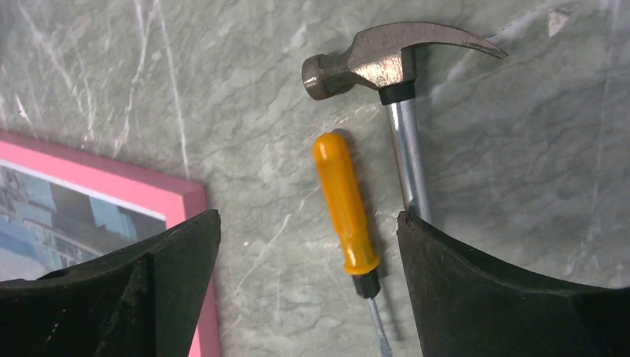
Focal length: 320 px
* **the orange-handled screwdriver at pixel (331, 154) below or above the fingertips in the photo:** above
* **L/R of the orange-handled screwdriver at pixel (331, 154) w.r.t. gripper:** right
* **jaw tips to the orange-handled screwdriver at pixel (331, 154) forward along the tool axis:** 0.028 m
